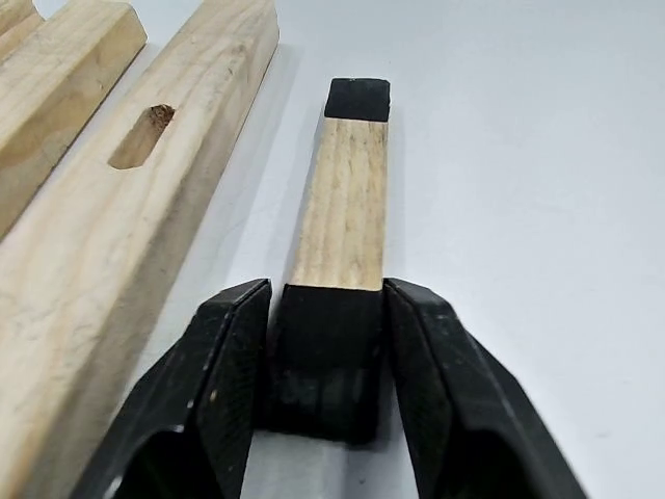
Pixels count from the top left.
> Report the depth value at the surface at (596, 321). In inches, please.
3.8 inches
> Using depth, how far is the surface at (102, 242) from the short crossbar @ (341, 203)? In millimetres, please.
71 millimetres
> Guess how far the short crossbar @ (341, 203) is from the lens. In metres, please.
0.107 metres
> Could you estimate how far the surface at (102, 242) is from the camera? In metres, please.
0.087 metres
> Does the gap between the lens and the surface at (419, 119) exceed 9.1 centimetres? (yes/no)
Yes
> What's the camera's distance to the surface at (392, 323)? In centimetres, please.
8.5 centimetres
